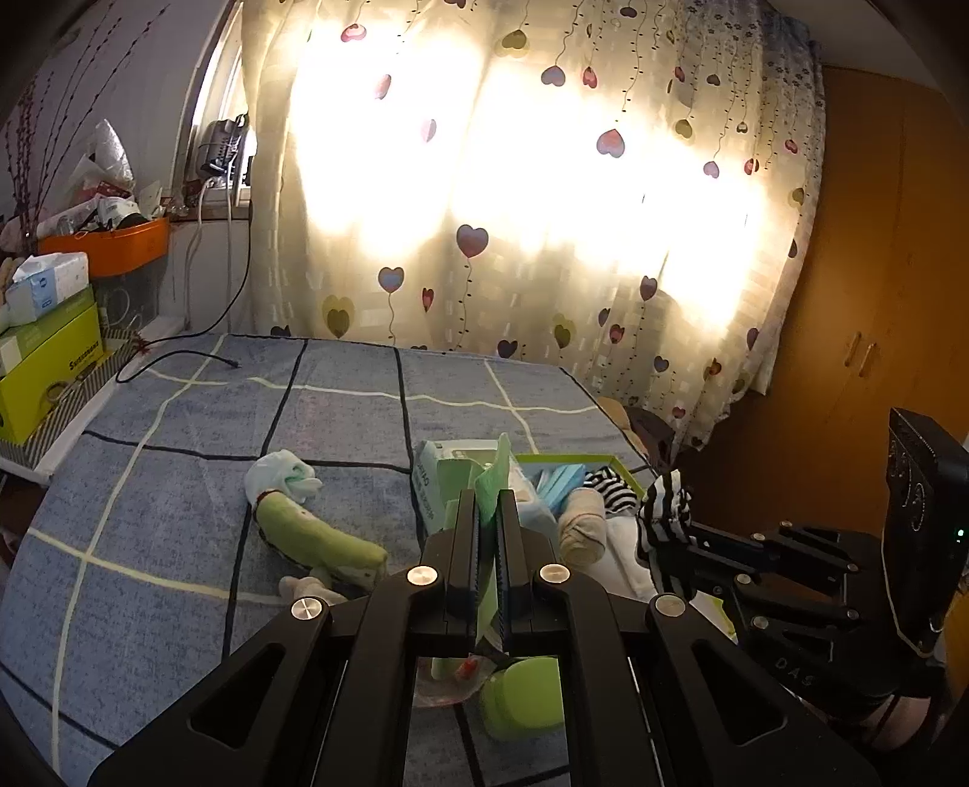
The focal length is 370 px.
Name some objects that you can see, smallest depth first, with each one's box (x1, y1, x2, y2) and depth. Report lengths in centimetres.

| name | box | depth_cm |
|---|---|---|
| green plastic container | [480, 656, 564, 741] | 16.4 |
| green plush toy | [245, 450, 388, 591] | 27.0 |
| beige rolled sock | [558, 488, 607, 567] | 32.3 |

